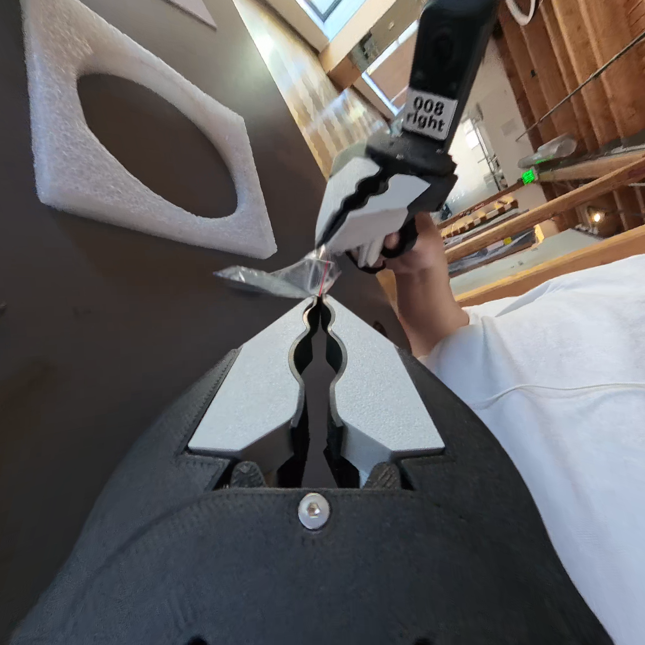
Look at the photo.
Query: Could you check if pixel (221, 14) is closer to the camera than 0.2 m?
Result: no
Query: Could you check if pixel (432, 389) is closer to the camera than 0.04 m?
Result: no
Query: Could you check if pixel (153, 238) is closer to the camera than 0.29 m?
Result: yes
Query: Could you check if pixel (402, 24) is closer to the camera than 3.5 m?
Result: no
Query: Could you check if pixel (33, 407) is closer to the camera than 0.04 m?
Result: no
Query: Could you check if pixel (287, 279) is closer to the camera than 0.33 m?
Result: yes
